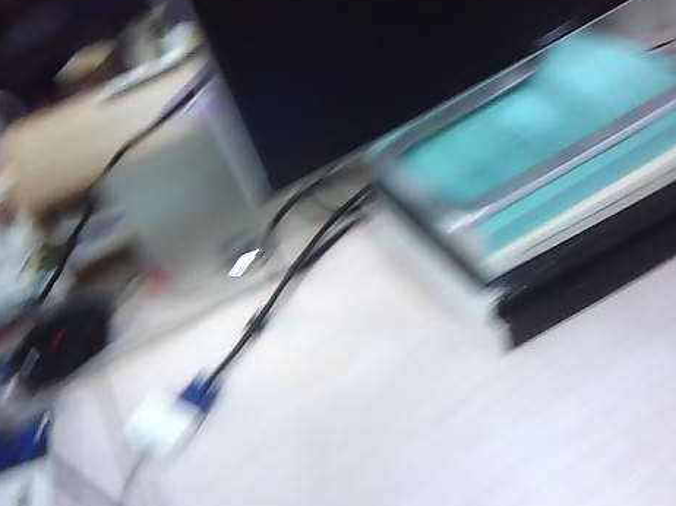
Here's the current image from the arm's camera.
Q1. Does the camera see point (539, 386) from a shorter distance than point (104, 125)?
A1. Yes

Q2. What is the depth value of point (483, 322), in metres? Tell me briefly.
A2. Its depth is about 0.562 metres.

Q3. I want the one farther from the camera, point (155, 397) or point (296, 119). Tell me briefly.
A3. The farther one is point (155, 397).

